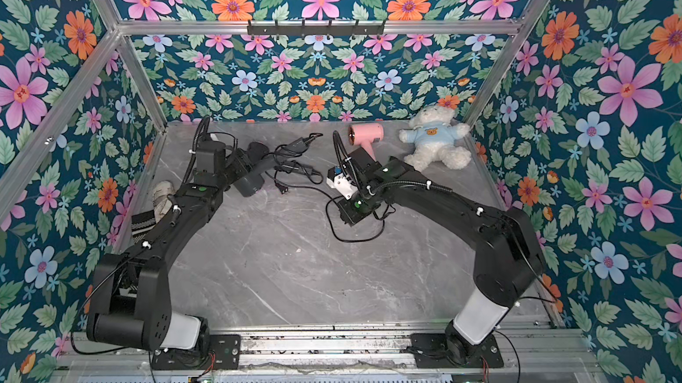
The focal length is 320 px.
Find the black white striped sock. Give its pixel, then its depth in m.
(140, 221), 0.962 m
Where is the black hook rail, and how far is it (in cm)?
(276, 30), 93.4 cm
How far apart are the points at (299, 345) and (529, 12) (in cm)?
108.5
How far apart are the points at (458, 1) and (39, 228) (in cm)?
120.3
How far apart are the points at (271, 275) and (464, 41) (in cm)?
91.5
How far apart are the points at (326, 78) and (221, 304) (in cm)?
77.3
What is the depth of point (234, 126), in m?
1.222
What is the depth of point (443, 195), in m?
0.552
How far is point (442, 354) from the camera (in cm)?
74.2
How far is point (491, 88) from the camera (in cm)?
109.9
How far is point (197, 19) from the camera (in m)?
0.944
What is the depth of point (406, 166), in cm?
64.0
